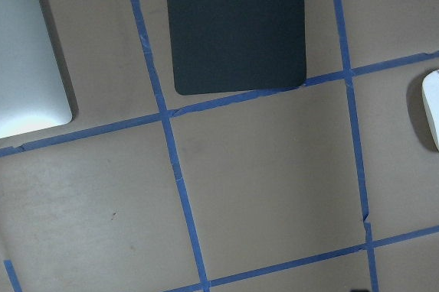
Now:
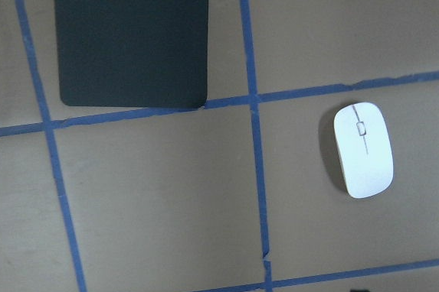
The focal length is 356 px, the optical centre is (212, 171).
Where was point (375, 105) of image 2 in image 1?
out of view
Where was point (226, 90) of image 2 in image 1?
[326, 69]
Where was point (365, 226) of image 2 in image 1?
out of view
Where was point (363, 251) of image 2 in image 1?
out of view
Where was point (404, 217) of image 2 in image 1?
out of view
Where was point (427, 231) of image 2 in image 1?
out of view
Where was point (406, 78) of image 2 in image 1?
out of view
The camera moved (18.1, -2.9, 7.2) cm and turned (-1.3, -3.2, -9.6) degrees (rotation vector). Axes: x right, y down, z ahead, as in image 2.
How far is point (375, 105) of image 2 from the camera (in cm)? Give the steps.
Match in image 1: out of view, so can't triangulate
Depth ≈ 39.3 cm
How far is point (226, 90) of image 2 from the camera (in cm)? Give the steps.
Match in image 1: (326, 69)
Lens distortion: small
With the camera's turn undone = (326, 69) rotated by (1.3, 3.2, 9.6) degrees = (366, 81)
Shift in x = 366 - 226 = 140 px
Pixels from centre = 366 - 212 = 154 px
Depth = (focal length × move right - pixels from centre × move ahead) / shift = (356 × 18.1 - 154 × 7.2) / 140 = (6443.6 - 1108.8) / 140 = 5334.8 / 140 = 38.1 cm
